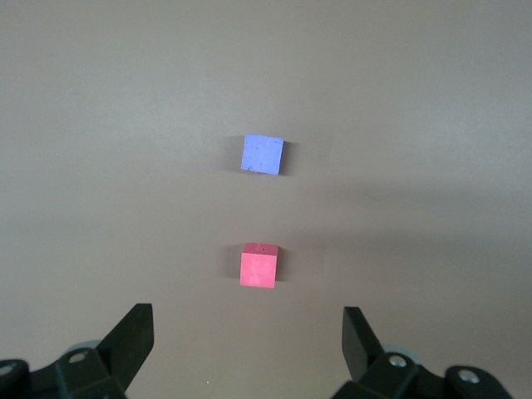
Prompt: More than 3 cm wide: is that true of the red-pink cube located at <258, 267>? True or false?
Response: True.

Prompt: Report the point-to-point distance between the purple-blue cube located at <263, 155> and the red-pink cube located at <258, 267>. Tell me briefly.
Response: Roughly 18.9 cm.

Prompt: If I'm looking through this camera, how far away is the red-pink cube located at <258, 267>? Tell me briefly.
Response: Maybe 55.0 cm.

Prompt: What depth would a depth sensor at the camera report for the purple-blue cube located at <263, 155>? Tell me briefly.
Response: Depth: 51.9 cm.

